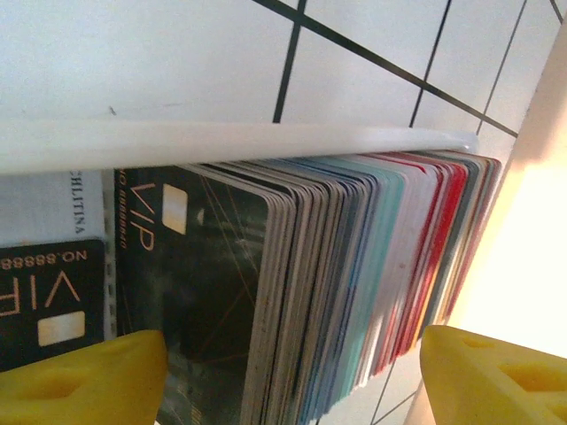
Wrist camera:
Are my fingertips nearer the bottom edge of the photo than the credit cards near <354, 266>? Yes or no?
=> Yes.
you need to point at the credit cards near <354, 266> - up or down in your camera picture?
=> The answer is up.
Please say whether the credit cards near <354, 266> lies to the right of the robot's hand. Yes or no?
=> yes
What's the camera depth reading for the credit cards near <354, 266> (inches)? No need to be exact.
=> Somewhere near 4 in.
